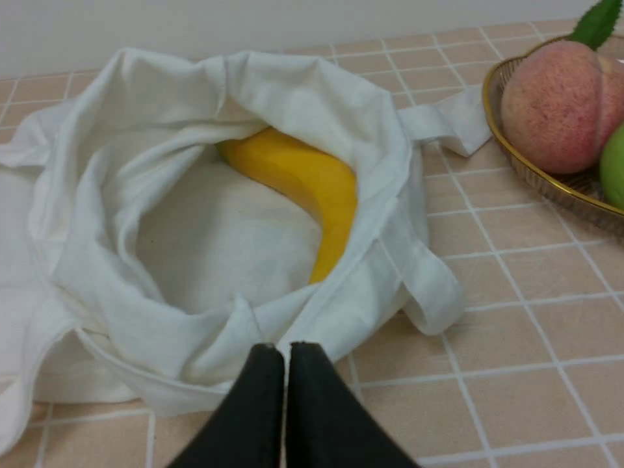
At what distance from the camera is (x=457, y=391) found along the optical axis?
27.7cm

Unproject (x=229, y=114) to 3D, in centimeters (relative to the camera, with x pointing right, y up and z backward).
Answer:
(-4.8, 7.0, -34.0)

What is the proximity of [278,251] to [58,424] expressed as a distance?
147 millimetres

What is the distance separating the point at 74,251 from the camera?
23.5cm

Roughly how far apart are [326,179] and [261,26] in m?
0.279

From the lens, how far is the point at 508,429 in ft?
0.861

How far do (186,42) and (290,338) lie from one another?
0.399 m

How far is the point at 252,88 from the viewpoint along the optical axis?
32.6 cm

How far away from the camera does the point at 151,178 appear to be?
0.326m

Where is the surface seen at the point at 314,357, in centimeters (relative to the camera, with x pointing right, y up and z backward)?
(0.0, -2.3, -10.8)

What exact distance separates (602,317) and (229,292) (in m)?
0.194

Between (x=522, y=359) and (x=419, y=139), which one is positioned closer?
(x=522, y=359)

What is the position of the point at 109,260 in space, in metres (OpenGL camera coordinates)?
(-0.079, -0.011, -0.225)

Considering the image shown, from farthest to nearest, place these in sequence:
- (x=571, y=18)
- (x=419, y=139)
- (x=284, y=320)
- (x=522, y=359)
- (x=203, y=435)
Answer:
(x=571, y=18), (x=419, y=139), (x=522, y=359), (x=284, y=320), (x=203, y=435)

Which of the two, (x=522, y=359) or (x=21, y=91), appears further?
(x=21, y=91)

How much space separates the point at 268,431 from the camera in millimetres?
82

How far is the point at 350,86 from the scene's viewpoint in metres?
0.312

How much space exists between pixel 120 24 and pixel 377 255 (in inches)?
15.41

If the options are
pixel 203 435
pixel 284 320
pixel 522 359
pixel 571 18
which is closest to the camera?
pixel 203 435

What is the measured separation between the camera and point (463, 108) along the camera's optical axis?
0.460 m

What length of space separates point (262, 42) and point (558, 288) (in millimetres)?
360

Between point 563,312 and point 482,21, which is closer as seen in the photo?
point 563,312

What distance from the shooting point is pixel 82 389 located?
261mm
